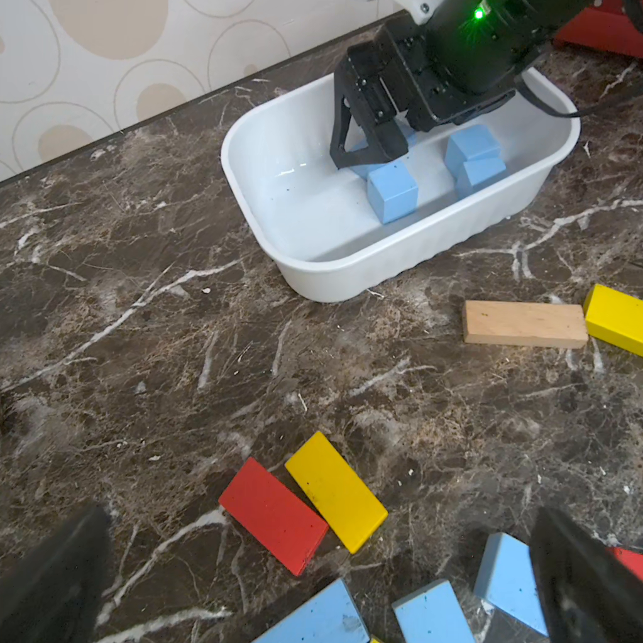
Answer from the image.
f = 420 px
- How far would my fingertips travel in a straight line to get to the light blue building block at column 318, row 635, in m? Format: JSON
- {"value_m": 0.162}
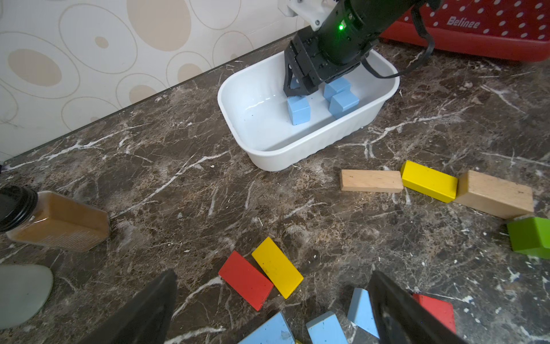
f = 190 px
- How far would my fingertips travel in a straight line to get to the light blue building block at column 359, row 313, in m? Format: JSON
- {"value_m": 0.139}
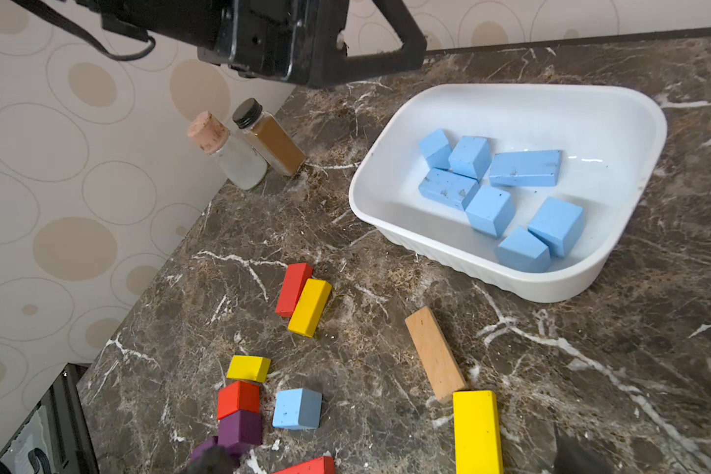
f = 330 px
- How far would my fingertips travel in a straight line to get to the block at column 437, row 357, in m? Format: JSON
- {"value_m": 0.183}
